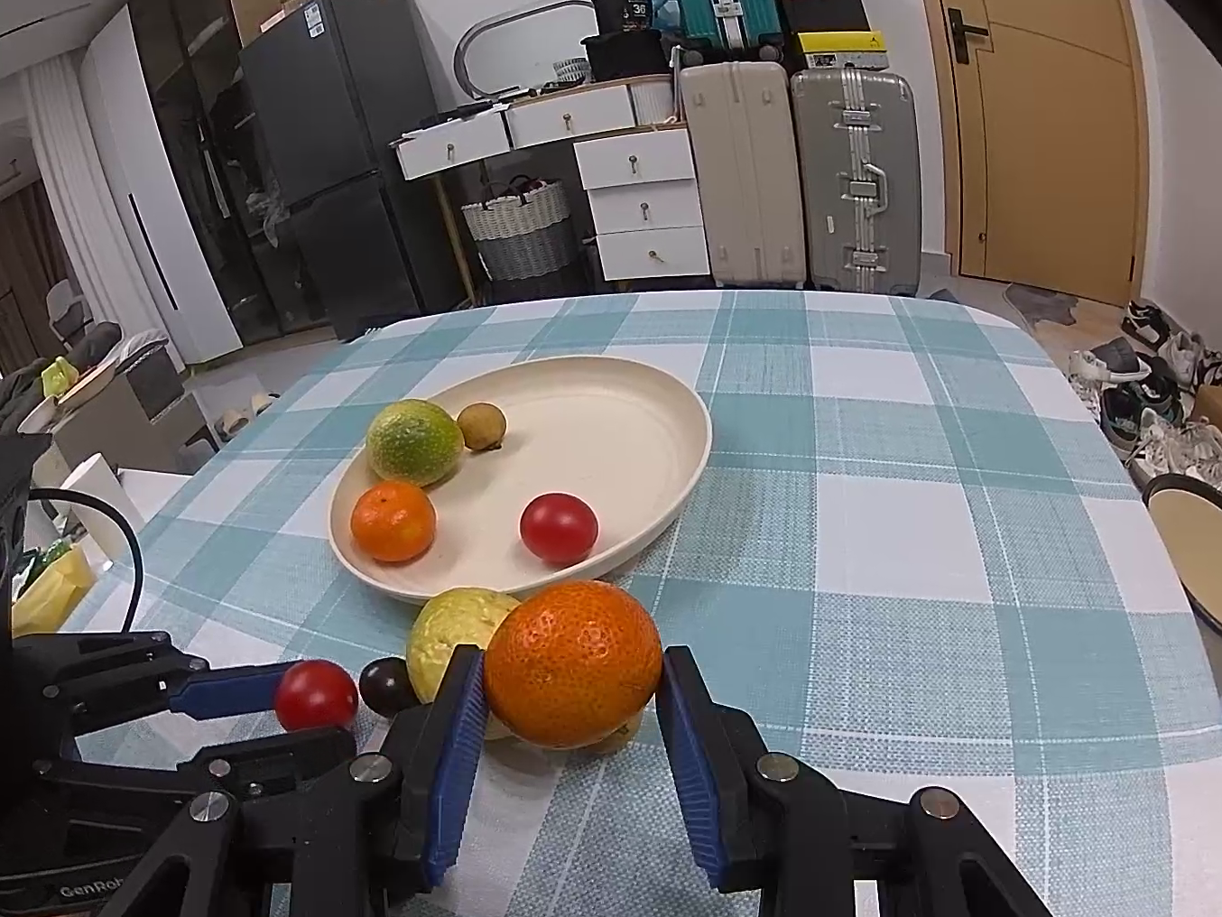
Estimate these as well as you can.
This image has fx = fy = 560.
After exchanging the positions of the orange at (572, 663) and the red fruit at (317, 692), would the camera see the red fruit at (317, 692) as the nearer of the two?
yes
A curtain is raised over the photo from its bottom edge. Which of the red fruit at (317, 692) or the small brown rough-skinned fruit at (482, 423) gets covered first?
the red fruit
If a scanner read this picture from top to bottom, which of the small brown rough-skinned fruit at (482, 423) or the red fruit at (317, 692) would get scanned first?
the small brown rough-skinned fruit
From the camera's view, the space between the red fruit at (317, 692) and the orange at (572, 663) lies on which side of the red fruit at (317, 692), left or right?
right
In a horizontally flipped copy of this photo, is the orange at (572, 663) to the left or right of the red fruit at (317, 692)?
left
